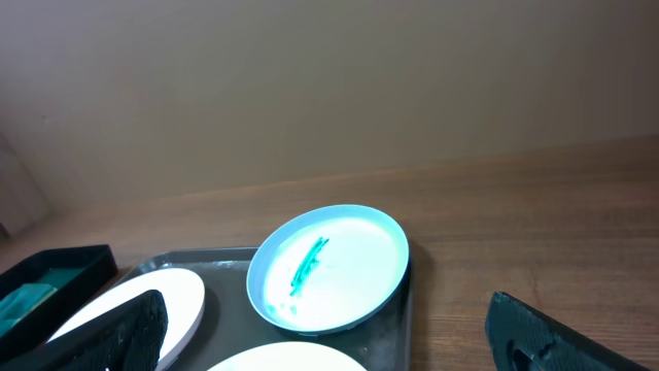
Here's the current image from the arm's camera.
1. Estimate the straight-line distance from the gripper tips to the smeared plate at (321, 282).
The gap is 282 millimeters.
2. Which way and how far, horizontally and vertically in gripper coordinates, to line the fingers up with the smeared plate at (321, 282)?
Move 7 millimeters to the left and 180 millimeters down.
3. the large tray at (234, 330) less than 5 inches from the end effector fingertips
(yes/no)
no
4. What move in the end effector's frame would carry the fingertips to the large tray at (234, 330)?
The fingertips will meet the large tray at (234, 330) after a gripper-frame move of 98 millimeters to the left, 213 millimeters down and 182 millimeters forward.
